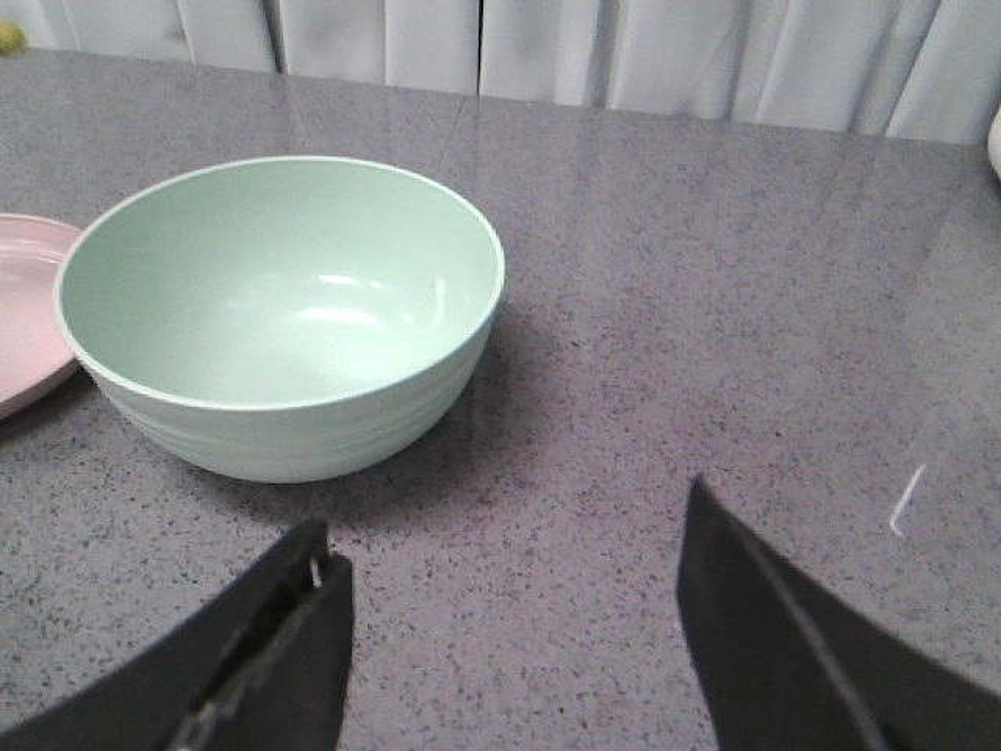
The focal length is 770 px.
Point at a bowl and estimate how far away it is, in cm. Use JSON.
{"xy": [283, 313], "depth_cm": 44.8}
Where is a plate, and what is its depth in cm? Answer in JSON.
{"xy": [36, 359], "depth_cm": 42.5}
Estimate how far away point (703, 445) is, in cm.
41.4
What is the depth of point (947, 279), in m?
0.550
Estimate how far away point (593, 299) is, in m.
0.508
